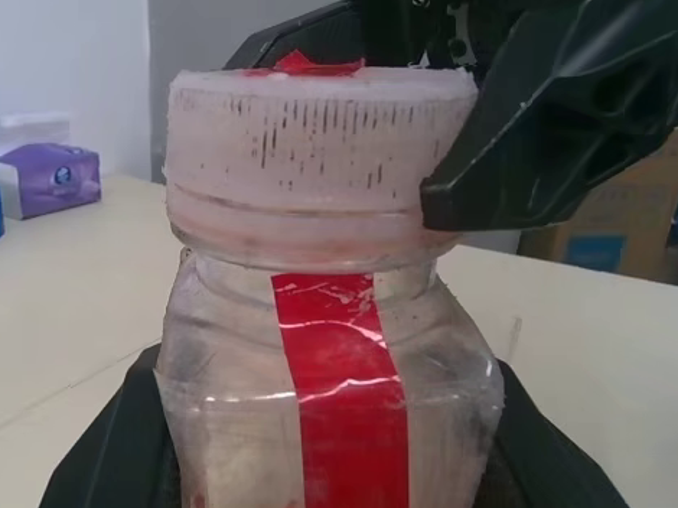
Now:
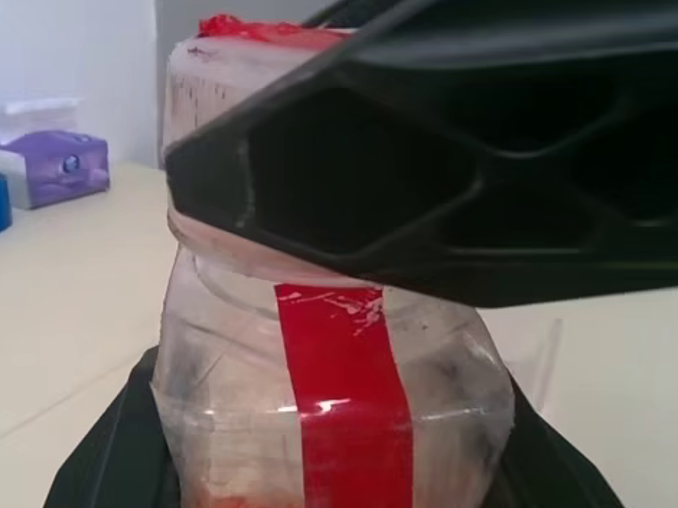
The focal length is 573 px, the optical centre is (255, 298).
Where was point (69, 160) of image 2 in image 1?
[61, 172]
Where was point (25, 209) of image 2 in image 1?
[17, 219]
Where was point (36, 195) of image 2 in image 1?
[28, 206]
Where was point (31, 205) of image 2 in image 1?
[23, 215]
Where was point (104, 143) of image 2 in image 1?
[96, 156]
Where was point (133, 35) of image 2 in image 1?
[126, 51]
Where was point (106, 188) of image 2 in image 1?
[97, 199]
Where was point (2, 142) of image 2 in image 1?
out of view
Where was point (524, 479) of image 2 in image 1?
on the gripper
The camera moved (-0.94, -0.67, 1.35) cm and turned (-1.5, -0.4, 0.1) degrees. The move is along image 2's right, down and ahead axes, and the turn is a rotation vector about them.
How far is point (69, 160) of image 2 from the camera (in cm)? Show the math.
In image 1: (61, 172)
Lens distortion: small
Without the rotation = (61, 172) rotated by (1.5, 0.4, -0.1) degrees = (64, 157)
Disparity in x = 64 - 69 = -5 px, too small to triangulate
Depth ≈ 62.7 cm
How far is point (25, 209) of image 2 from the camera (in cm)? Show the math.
In image 1: (17, 219)
Lens distortion: small
Without the rotation = (17, 219) rotated by (1.5, 0.4, -0.1) degrees = (21, 204)
Disparity in y = 204 - 209 = -5 px, too small to triangulate
Depth ≈ 60.3 cm
